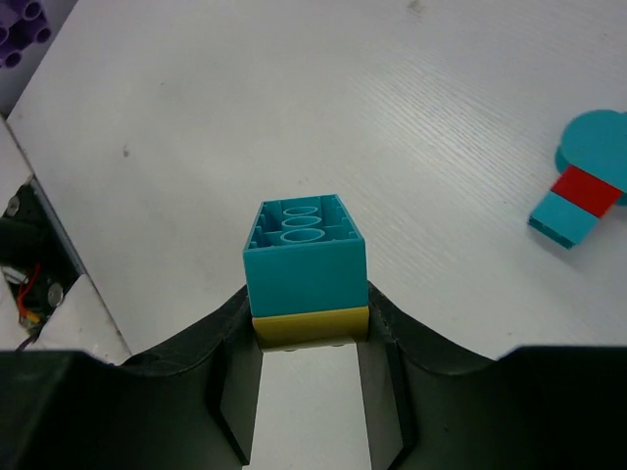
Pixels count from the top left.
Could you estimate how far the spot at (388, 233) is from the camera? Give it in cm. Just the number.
30.5
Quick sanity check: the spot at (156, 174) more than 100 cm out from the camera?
No.
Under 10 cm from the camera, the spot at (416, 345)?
Yes.
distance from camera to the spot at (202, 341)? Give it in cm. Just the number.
8.6
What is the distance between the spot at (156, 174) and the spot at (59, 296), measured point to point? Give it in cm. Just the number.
20.3
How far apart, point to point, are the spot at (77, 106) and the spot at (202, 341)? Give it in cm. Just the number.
57.0
